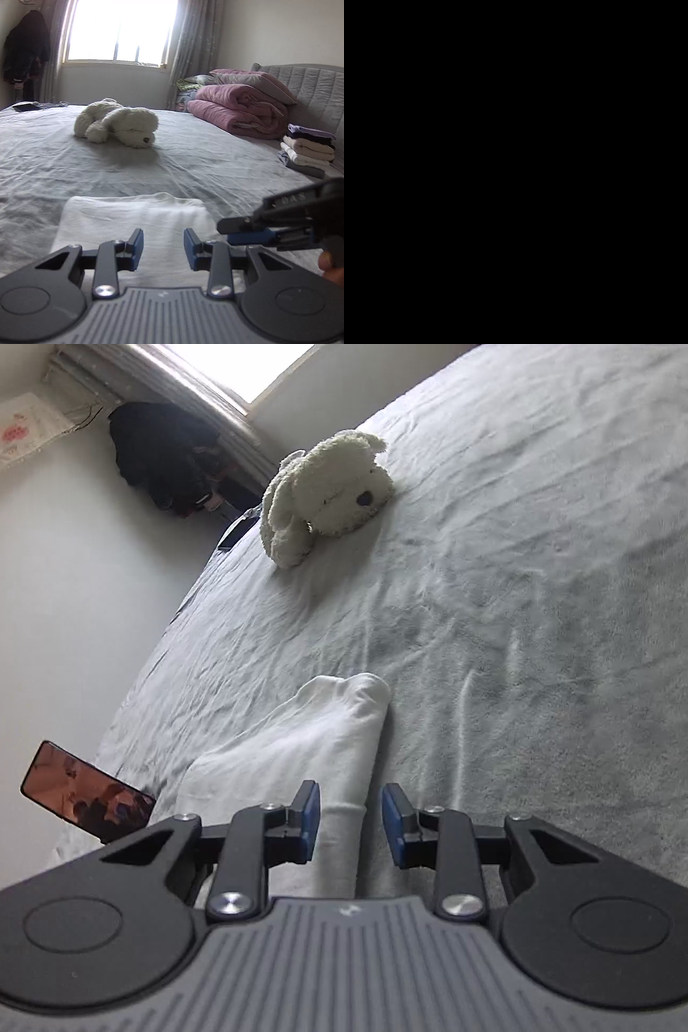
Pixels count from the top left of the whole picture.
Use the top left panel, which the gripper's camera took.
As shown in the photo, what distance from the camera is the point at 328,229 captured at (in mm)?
130

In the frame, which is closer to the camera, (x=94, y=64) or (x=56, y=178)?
(x=56, y=178)

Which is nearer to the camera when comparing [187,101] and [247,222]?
[247,222]

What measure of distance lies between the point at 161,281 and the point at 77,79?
263.8 cm

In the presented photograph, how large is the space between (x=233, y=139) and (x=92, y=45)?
239.8 centimetres

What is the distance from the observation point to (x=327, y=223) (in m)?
0.130

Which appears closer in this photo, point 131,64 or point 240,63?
point 240,63

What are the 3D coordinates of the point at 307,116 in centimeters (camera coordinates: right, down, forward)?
(88.2, -37.7, 102.9)

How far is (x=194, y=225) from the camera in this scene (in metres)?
0.226

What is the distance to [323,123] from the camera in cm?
91.4

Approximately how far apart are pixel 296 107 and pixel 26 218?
149.1cm

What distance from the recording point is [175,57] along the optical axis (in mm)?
2224

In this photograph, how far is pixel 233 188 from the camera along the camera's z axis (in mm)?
392

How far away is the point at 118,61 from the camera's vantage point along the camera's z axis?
7.458ft

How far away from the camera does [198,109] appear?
4.522 ft

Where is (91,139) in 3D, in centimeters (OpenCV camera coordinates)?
(-21.5, -9.1, 49.8)

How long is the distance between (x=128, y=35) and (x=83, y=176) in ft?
8.831
